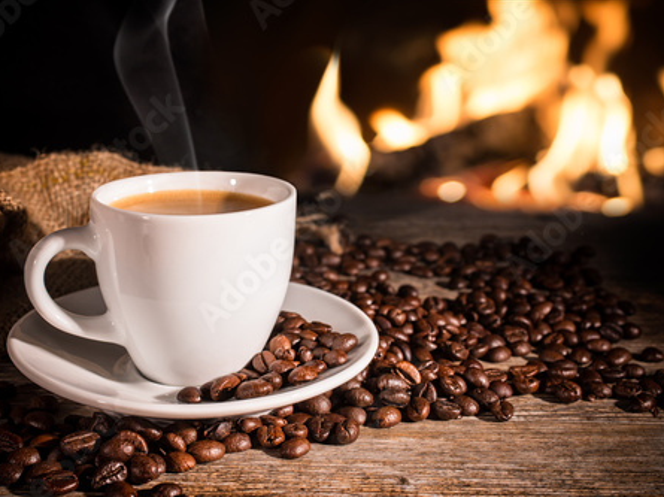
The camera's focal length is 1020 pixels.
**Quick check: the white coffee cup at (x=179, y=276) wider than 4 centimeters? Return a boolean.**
True

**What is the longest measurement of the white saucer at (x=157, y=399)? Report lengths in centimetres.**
14.2 centimeters.

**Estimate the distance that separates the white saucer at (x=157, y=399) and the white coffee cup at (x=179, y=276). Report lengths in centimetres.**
5.2 centimeters.

